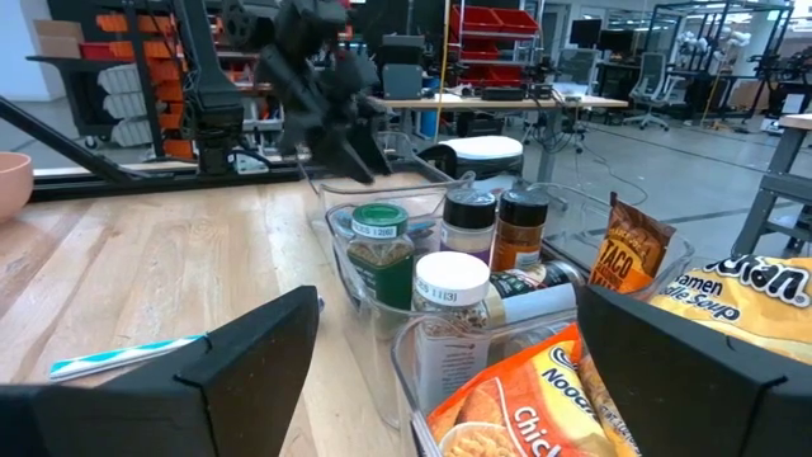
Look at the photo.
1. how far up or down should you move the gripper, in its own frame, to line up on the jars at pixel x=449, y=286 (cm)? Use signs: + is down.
5.5
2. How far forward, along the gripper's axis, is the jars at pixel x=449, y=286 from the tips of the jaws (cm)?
11.0
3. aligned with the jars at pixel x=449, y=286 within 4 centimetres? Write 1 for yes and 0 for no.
0
